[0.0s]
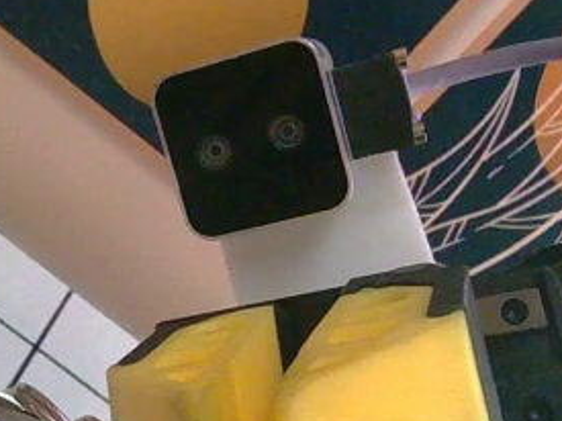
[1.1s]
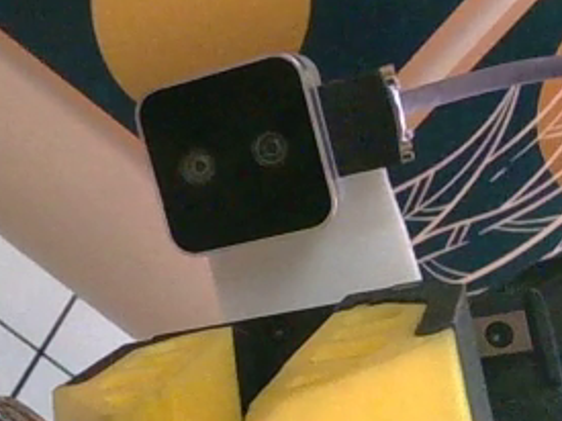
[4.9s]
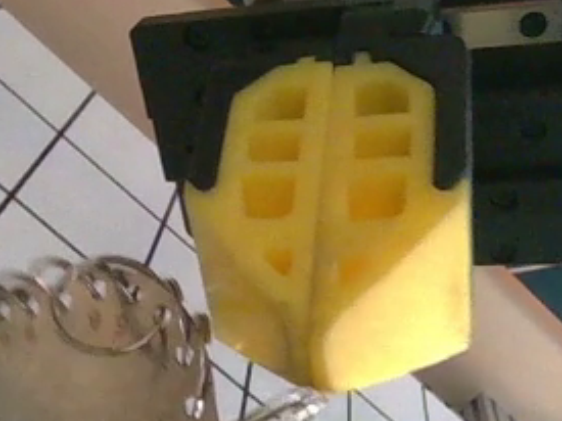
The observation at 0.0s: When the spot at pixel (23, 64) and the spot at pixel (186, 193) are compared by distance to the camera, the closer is the spot at pixel (186, 193).
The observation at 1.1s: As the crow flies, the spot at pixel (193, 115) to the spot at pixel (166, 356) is six centimetres.
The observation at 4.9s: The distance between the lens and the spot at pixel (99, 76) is seventy-three centimetres.
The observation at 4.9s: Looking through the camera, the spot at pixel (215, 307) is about fifteen centimetres away.
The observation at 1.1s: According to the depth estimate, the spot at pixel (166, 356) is fifteen centimetres from the camera.
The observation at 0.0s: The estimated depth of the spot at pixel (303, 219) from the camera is twenty centimetres.
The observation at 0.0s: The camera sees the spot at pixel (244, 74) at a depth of nineteen centimetres.
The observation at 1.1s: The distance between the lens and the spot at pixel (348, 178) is nineteen centimetres.
